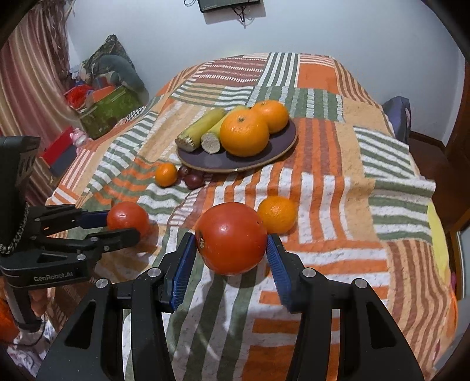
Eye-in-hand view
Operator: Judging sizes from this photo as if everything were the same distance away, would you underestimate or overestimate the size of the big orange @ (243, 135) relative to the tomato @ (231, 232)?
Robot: underestimate
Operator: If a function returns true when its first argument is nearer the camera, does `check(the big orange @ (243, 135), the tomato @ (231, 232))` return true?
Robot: no
